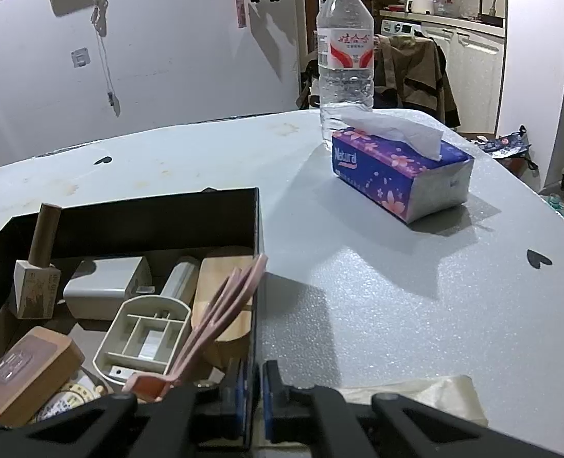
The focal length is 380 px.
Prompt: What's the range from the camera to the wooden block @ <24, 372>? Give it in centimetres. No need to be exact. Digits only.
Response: 17

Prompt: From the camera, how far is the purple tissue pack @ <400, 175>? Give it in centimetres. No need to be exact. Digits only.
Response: 31

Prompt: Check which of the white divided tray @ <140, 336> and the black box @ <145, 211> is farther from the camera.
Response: black box

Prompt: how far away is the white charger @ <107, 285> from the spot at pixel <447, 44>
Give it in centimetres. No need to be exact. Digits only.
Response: 234

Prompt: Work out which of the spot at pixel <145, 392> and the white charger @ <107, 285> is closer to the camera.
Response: spot at pixel <145, 392>

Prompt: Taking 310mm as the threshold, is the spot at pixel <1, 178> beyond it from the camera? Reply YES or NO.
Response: YES

